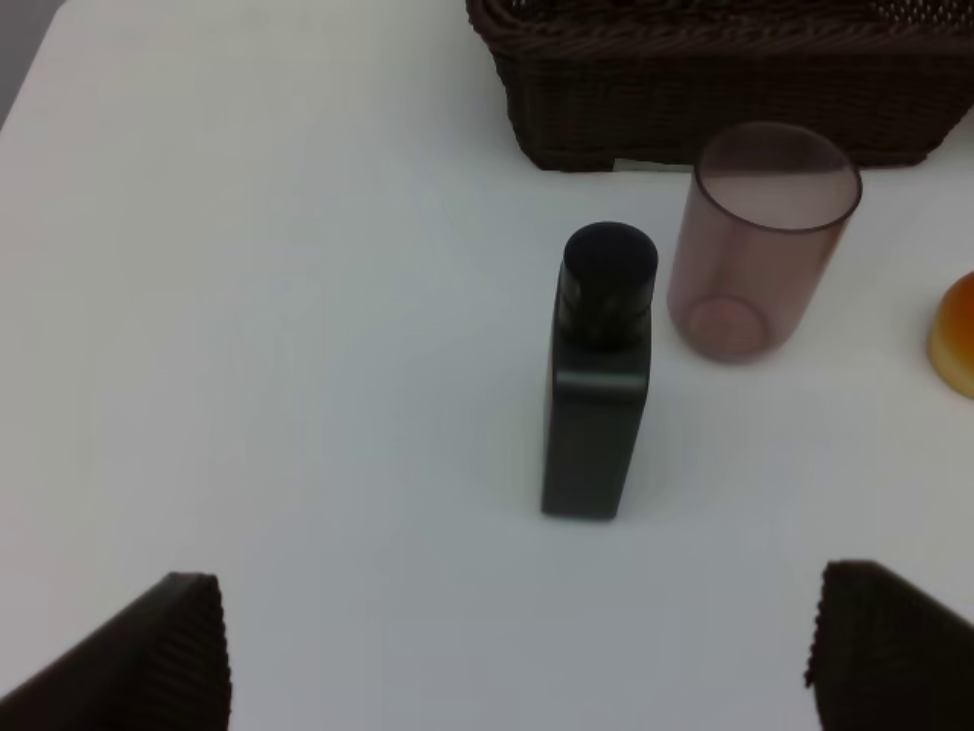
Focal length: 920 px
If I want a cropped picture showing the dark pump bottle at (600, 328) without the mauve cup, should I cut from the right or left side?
right
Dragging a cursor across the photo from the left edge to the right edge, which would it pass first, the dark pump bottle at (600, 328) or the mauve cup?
the dark pump bottle
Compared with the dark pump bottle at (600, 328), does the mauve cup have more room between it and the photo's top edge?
no
